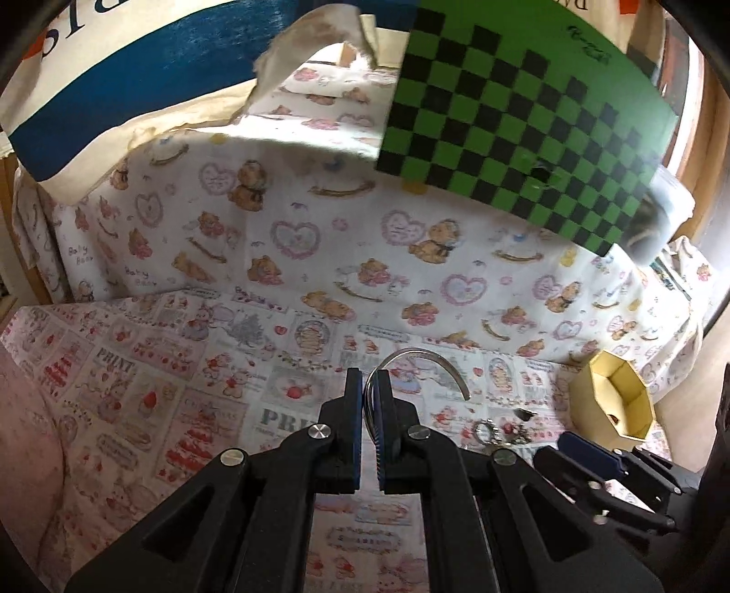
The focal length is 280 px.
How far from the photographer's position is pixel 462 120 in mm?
106

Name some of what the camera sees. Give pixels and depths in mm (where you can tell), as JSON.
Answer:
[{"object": "white cloth", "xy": [319, 237], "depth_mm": 187}, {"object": "desk", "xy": [136, 365], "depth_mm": 167}, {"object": "silver bangle", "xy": [426, 362]}]

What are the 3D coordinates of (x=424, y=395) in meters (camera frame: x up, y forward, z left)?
(-0.070, 0.206, -0.047)

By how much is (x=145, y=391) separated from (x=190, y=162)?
0.168m

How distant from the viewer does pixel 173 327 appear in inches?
7.90

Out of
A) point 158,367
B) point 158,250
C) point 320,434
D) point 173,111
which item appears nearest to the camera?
point 320,434

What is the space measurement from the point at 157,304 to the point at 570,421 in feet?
1.397

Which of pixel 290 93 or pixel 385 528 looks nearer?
pixel 385 528

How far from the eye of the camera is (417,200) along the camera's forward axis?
0.529ft

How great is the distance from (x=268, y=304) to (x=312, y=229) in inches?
3.51

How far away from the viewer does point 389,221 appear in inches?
6.85

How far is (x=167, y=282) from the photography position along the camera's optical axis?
0.747 ft

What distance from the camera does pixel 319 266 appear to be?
20.4 centimetres

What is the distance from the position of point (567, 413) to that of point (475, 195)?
24.2 cm

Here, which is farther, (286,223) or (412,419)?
(286,223)

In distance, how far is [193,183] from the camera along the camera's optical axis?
0.160 meters

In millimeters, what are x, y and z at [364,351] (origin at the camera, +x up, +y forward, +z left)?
(-37, 221, -1)

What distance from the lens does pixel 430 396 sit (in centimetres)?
20.6
